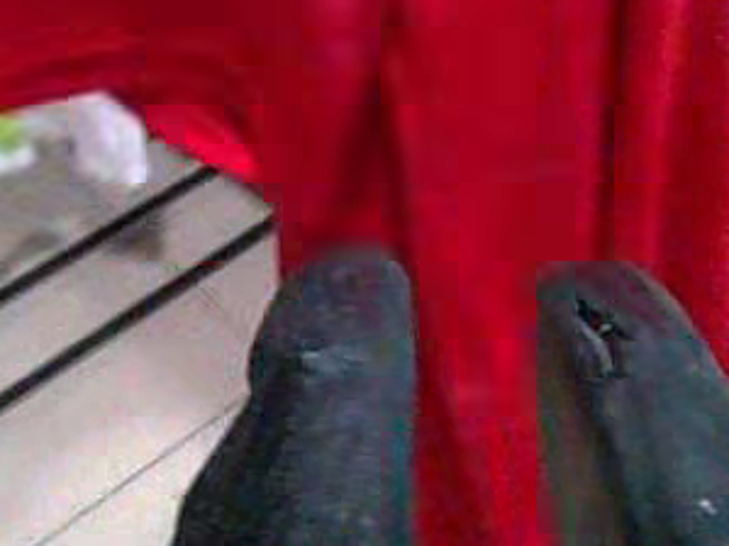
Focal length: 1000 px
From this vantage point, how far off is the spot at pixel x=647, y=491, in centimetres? 6.3 centimetres
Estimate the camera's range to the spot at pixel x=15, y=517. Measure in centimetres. 96.7 centimetres
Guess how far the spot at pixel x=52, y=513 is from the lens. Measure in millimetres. 971 millimetres
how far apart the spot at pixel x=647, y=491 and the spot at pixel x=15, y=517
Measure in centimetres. 99.6 centimetres
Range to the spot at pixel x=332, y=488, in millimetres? 63 millimetres
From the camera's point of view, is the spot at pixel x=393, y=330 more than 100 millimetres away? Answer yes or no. No
